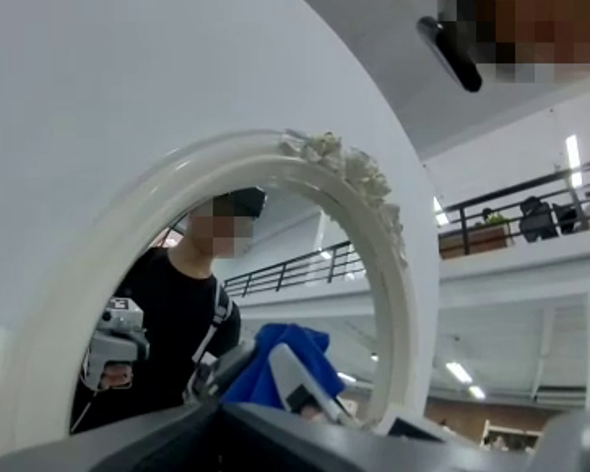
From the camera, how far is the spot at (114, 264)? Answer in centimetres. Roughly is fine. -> 14 cm
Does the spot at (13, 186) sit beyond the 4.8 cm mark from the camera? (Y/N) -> Y
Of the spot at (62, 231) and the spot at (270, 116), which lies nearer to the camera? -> The spot at (62, 231)
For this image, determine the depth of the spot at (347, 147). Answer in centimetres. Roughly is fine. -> 38 cm
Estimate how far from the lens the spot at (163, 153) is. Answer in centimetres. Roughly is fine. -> 19 cm
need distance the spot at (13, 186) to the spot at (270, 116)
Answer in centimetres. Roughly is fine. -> 29 cm
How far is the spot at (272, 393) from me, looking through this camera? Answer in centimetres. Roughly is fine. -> 20 cm
